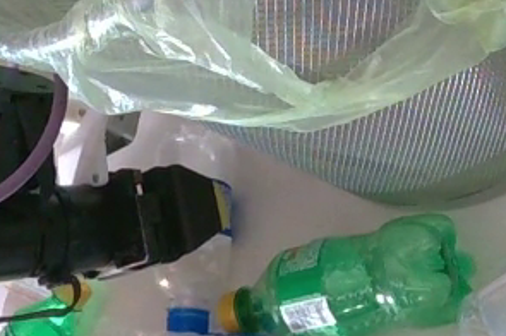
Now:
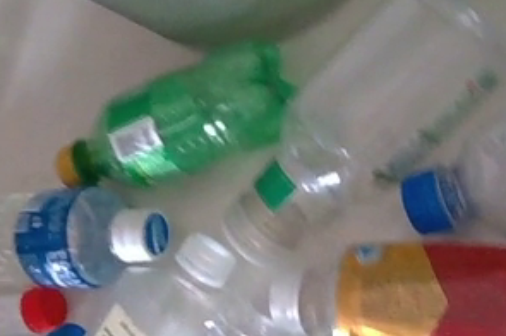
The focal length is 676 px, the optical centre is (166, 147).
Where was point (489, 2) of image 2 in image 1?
out of view
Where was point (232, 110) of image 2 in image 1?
[405, 288]
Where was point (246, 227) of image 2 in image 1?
out of view
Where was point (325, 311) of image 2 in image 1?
out of view
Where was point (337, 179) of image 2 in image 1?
out of view
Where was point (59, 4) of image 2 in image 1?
hidden
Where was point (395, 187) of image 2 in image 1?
out of view
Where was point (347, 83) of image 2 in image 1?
out of view
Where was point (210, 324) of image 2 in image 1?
out of view
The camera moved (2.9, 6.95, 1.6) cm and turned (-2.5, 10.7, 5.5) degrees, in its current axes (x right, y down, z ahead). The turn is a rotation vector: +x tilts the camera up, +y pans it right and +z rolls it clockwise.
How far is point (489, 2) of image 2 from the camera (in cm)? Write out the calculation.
Match in image 1: out of view, so can't triangulate
Depth ~ 33.9 cm
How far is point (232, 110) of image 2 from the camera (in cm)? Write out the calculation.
Match in image 1: (405, 288)
Lens distortion: small
Corrected for the turn = (405, 288) rotated by (2.5, -10.7, -5.5) degrees = (279, 235)
Parallax in y = 235 - 110 = 125 px
Pixels from centre = 235 - 147 = 88 px
Depth = (focal length * move down - pixels from centre * move ahead) / parallax = (676 * 6.95 - 88 * 1.6) / 125 = (4698.2 - 140.8) / 125 = 4557.4 / 125 = 36.5 cm
